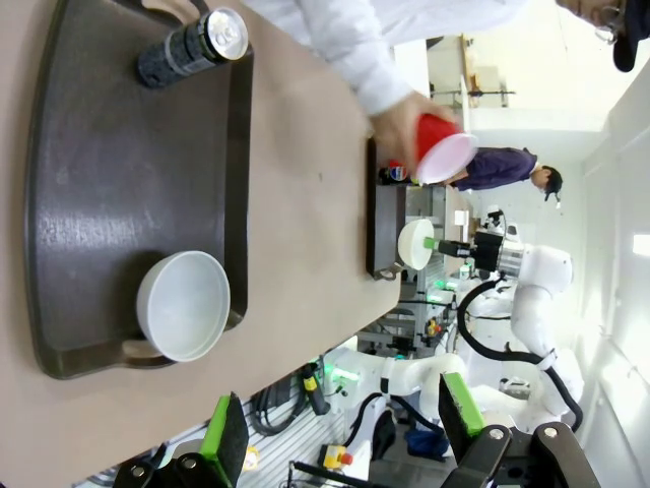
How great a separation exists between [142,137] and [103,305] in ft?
0.58

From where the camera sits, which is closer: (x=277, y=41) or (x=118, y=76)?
(x=118, y=76)

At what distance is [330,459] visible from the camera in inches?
41.76

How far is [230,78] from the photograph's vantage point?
0.45 m

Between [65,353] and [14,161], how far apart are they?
0.590ft

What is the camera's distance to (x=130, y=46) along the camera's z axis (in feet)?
1.00

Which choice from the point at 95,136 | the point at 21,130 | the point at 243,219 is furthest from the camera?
the point at 243,219

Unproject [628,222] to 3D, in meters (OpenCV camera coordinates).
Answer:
(3.171, -0.304, 2.785)

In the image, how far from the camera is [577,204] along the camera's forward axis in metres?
3.66

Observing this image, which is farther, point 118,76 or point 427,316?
point 427,316

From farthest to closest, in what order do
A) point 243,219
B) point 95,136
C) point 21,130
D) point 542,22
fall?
point 542,22 > point 243,219 > point 95,136 > point 21,130

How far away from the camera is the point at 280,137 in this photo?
1.867ft

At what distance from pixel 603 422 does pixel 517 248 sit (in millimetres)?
3751

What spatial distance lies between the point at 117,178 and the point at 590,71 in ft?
15.06

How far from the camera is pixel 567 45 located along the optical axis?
2969 mm

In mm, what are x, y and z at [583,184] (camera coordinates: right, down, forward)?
(3224, -816, 3591)

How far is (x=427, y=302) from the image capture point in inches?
122.53

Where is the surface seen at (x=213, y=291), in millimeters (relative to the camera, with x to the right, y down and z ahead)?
(-120, 46, 417)

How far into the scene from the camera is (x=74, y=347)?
0.29 m

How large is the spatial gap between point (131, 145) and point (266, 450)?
0.78m

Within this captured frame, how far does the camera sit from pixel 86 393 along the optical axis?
31.0 cm

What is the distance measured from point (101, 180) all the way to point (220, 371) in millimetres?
306

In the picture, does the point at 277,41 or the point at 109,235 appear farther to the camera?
the point at 277,41
